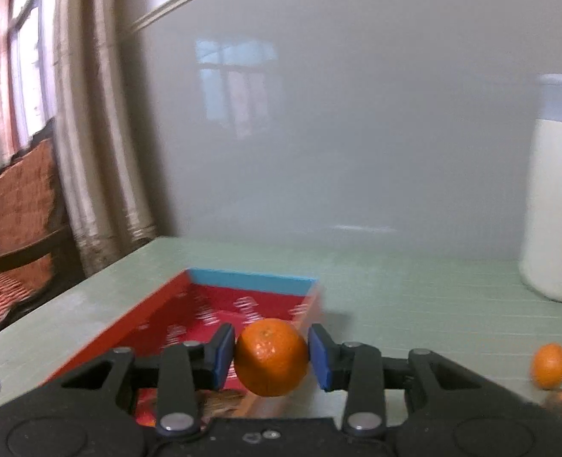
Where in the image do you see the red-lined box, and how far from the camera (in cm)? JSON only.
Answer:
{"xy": [216, 307], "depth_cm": 36.7}

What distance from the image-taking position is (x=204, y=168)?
2.080ft

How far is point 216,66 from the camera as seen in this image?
0.54m

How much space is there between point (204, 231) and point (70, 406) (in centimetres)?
65.1

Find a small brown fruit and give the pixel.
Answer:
(558, 401)

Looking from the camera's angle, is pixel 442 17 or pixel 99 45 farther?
pixel 99 45

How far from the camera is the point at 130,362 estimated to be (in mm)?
77

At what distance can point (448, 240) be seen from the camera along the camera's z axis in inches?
17.13

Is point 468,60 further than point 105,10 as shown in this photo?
No

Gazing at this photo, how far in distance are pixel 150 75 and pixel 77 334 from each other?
1.873ft

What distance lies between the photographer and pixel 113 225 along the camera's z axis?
690mm

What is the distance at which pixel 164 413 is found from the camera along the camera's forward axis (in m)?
0.06

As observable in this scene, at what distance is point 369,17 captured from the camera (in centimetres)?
38.7

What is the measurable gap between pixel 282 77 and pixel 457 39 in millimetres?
286

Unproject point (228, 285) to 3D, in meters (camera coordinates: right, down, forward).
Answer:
(-0.059, 0.064, 0.352)

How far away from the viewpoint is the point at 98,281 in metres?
0.50

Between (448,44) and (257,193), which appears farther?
(257,193)

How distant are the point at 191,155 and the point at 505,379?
0.65 meters

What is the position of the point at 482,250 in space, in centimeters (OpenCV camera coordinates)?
(30.2, 2.6, 40.8)
